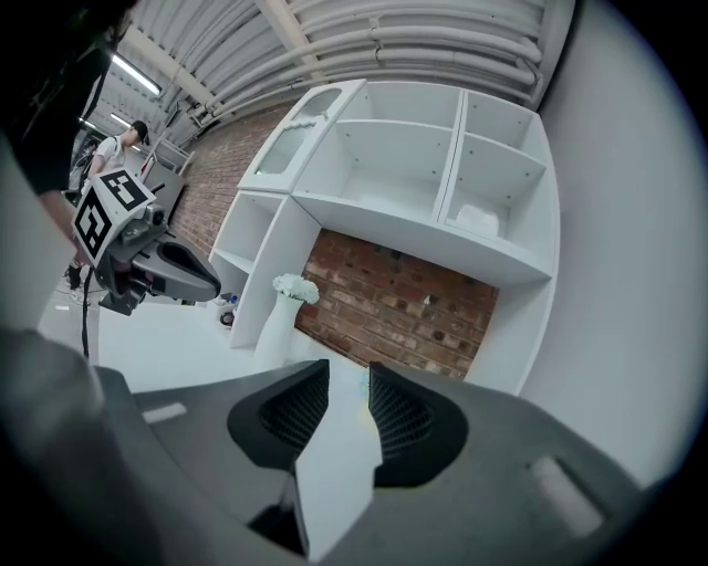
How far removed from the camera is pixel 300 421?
0.077m

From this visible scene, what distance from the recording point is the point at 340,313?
68.3cm

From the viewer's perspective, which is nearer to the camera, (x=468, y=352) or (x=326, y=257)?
(x=468, y=352)

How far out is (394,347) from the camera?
60.6 cm

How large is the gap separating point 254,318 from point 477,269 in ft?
2.291

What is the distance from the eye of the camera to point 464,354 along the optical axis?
530mm

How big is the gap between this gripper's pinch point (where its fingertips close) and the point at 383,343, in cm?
56.3

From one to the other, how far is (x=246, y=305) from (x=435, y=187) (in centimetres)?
78.5

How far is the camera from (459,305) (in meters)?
0.559

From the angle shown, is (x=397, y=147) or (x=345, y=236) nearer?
(x=397, y=147)

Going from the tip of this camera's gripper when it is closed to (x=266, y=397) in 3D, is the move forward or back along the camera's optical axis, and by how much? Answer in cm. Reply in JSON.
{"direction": "back", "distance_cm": 4.8}

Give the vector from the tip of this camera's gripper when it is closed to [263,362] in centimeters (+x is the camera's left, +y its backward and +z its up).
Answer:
(24.2, -30.9, -17.9)

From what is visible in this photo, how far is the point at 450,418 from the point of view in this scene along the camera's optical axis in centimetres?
4.6

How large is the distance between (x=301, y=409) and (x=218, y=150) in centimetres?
257.8

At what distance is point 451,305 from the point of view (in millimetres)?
568

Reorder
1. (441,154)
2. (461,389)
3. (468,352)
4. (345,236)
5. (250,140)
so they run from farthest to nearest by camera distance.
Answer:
(250,140) → (345,236) → (468,352) → (441,154) → (461,389)

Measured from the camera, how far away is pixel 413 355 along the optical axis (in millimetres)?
583

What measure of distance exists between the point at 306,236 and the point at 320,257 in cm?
15.9

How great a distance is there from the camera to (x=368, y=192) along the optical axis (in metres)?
0.637

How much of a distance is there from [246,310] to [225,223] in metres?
0.354

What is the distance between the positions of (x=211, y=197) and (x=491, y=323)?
6.805ft

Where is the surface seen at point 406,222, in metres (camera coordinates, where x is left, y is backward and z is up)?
(-0.123, -0.352, 0.130)

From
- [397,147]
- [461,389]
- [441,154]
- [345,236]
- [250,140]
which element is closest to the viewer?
[461,389]

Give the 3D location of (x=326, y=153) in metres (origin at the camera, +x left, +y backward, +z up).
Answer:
(0.086, -0.494, 0.443)

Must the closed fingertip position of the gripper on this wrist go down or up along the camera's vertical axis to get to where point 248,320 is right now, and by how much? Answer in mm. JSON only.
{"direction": "down", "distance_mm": 72}

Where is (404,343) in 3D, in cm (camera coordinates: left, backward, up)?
(-20.1, -59.9, -23.9)

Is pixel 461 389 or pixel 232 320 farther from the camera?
pixel 232 320
